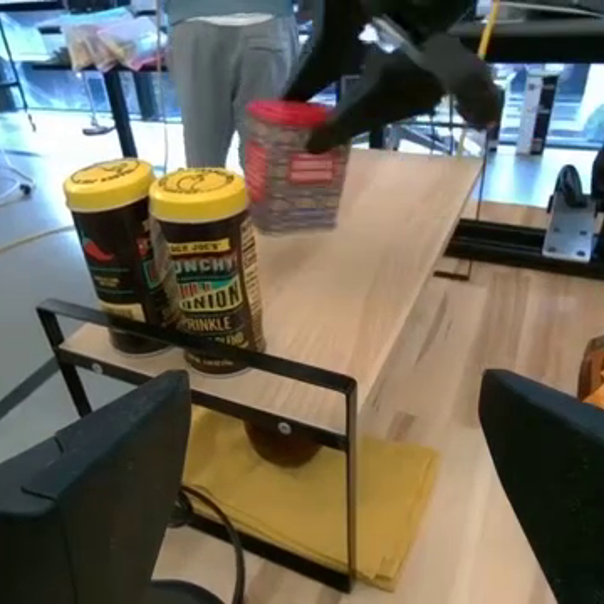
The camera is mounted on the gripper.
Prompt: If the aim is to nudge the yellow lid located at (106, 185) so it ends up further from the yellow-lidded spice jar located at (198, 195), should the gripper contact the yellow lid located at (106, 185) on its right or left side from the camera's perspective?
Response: right

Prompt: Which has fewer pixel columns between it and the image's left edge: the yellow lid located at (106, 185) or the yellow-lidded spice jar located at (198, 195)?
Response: the yellow lid

